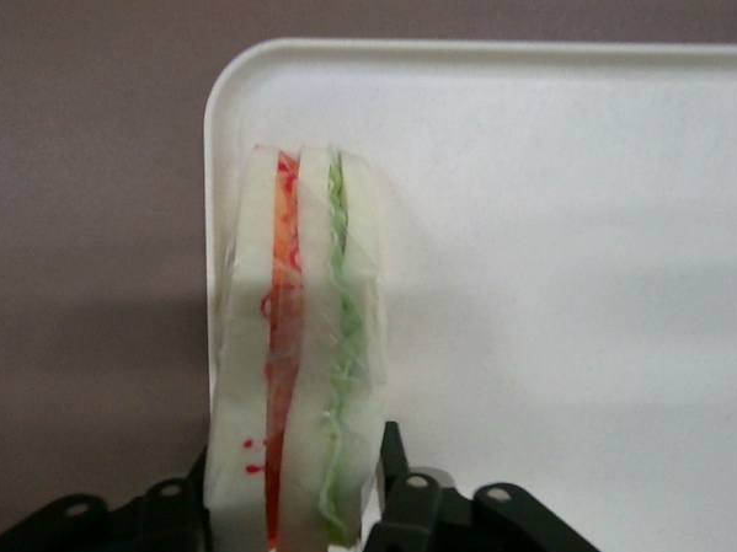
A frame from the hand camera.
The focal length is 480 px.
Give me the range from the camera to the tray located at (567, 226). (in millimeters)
The tray located at (567, 226) sits about 197 mm away.
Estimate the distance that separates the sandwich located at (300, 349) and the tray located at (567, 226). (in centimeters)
Just about 13.1 cm.
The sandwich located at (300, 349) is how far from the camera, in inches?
Maybe 4.8 in.
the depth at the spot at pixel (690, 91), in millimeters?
That's 189 mm.
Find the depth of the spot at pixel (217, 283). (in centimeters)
Approximately 20.0 cm.
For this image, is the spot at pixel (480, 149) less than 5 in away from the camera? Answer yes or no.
No
